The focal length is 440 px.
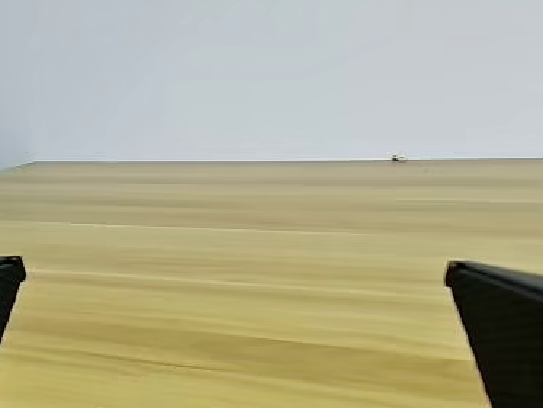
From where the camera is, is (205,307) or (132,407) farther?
(205,307)

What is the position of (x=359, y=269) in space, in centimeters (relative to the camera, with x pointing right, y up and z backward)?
(6.8, -5.2, -35.3)

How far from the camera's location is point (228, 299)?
11.95 inches

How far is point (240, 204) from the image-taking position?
52.3 cm

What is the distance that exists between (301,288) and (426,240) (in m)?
0.15

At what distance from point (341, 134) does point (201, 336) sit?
0.51m

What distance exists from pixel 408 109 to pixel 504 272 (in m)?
0.64

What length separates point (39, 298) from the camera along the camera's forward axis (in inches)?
11.75

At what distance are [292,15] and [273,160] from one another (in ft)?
0.71

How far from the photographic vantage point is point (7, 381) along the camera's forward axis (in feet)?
0.70

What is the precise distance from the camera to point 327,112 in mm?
696

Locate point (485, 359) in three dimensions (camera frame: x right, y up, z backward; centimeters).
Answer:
(3.9, -2.8, -8.4)

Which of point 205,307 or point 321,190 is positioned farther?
point 321,190

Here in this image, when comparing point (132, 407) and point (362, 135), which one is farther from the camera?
point (362, 135)

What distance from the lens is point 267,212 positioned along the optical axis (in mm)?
487

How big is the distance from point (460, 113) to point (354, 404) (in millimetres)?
559

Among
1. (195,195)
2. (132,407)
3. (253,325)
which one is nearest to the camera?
(132,407)

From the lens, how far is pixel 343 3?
0.65 meters

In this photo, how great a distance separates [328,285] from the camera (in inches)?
12.92

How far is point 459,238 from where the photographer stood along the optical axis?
1.355 feet

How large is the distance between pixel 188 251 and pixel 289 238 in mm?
97

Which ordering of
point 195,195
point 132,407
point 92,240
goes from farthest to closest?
point 195,195, point 92,240, point 132,407

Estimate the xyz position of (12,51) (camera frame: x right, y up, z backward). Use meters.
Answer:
(-0.448, 0.264, -0.727)
